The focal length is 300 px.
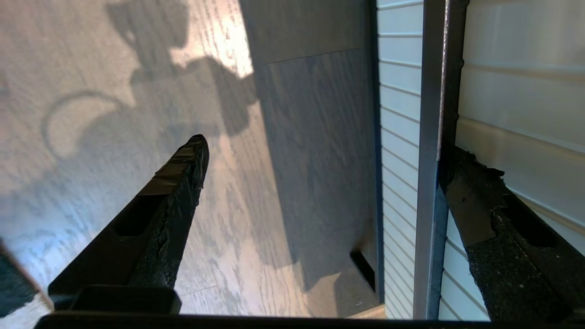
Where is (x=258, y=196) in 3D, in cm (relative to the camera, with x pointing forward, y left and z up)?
(41.5, 5.0, -4.3)

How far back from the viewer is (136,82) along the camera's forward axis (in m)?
0.32

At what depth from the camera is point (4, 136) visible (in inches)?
12.27

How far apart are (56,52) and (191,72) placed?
13.0 centimetres

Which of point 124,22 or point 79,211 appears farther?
point 79,211

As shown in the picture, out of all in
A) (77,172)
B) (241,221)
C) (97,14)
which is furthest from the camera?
(241,221)

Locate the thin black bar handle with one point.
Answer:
(432, 137)

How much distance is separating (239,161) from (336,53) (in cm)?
18.5

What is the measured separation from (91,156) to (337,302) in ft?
1.51

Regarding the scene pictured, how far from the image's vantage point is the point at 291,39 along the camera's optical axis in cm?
34.6

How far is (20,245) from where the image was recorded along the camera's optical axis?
359 mm

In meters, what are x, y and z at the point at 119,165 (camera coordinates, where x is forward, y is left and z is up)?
(0.352, 0.211, 0.001)

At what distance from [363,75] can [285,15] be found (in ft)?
0.41

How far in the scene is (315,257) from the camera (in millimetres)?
488

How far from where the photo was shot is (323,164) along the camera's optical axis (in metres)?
0.42

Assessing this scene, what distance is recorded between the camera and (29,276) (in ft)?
1.23

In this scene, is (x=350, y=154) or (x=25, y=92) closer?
(x=25, y=92)

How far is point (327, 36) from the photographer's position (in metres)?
0.35
